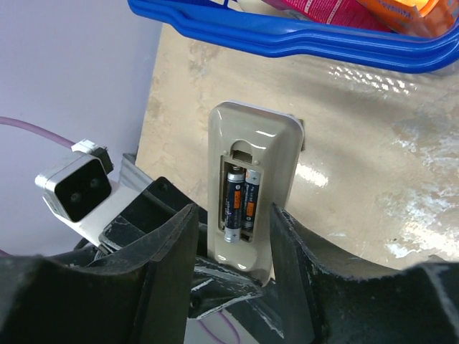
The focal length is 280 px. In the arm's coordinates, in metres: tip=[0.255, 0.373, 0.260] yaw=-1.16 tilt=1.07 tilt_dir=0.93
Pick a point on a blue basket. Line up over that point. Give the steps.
Blue basket: at (206, 21)
Spot straight below the gripper: (245, 208)
Gap right in the image ≈ -0.055 m
Gap up in the image ≈ 0.133 m
Image right, in the arm's axes = (cos(yaw), sin(yaw)) = (cos(-1.16), sin(-1.16)) = (0.399, -0.917)
Image up, in the arm's axes = (-sin(yaw), cos(yaw)) = (0.917, 0.399)
Move = gap right · image right + gap up · image up = -0.055 · (0.399, -0.917) + 0.133 · (0.917, 0.399) = (0.100, 0.104) m
Target = tip + move = (0.255, 0.373) + (0.100, 0.104) = (0.355, 0.477) m
Distance to move = √(0.100² + 0.104²) = 0.144 m
Lined up before the move (within 0.02 m)? 0.144 ≥ 0.02, so no
